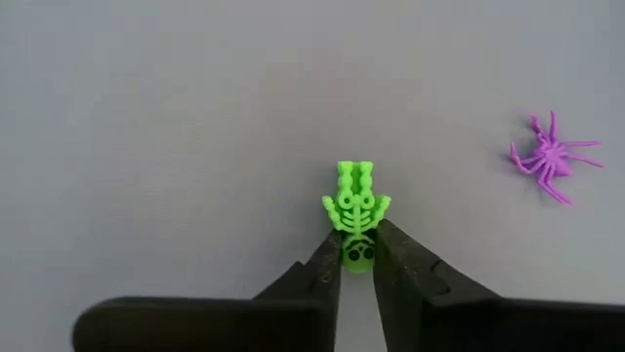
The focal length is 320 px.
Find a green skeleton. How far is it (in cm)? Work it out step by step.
Position in the image: (358, 207)
Edges: (323, 207), (379, 222)
Size in pixels = sqrt((379 - 323)**2 + (222 - 207)**2) = 58 px
Real size ~ 1.8 cm
Depth = focal length * real size / size in pixels = 320 * 1.8 / 58 = 9.9 cm
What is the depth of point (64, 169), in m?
0.090
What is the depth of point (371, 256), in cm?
9.5
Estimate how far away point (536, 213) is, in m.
0.126
